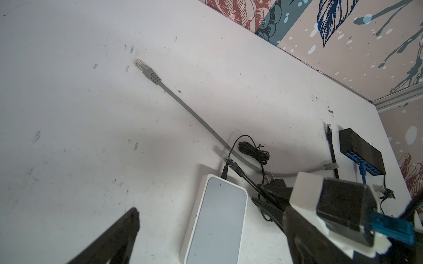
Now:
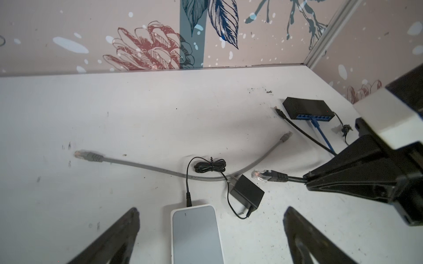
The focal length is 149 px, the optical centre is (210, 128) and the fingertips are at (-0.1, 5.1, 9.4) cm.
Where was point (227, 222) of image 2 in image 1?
[249, 214]
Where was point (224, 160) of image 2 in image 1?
[269, 154]
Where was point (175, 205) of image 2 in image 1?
[210, 169]
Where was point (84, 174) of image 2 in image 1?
[138, 87]
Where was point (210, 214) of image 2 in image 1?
[241, 197]
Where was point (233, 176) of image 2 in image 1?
[272, 175]
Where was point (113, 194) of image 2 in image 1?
[157, 124]
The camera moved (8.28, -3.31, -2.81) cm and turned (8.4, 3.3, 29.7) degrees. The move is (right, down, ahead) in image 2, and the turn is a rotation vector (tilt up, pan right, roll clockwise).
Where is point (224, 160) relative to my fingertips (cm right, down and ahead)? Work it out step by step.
In image 1: (269, 154)
Lens distortion: small
Without the rotation = (269, 154) rotated by (-8.4, -3.3, -29.7) degrees = (271, 144)
Disparity in x = 271 − 224 = 47 px
Pixels from centre = 271 − 210 = 61 px
Depth = (focal length × move right − pixels from centre × move ahead) / disparity = (149 × 8.28 − 61 × (-2.81)) / 47 = (1233.72 − (-171.41)) / 47 = 1405.13 / 47 = 29.9 cm
Right of the camera ≈ 2.8 cm
Down from the camera ≈ 6.0 cm
From the fingertips = (right, down, depth) − fingertips = (2.8, 6.0, 29.9) − (-0.1, 5.1, 9.4) = (2.9, 0.9, 20.5) cm
Between the fingers? no
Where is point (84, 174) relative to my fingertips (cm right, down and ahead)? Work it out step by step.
In image 1: (138, 87)
Lens distortion: small
Without the rotation = (138, 87) rotated by (-8.4, -3.3, -29.7) degrees = (123, 152)
Disparity in x = 123 − 84 = 39 px
Pixels from centre = 123 − 210 = -87 px
Depth = (focal length × move right − pixels from centre × move ahead) / disparity = (149 × 8.28 − (-87) × (-2.81)) / 39 = (1233.72 − 244.47) / 39 = 989.25 / 39 = 25.4 cm
Right of the camera ≈ -21.6 cm
Down from the camera ≈ 7.3 cm
From the fingertips = (right, down, depth) − fingertips = (-21.6, 7.3, 25.4) − (-0.1, 5.1, 9.4) = (-21.5, 2.2, 16.0) cm
Between the fingers? no
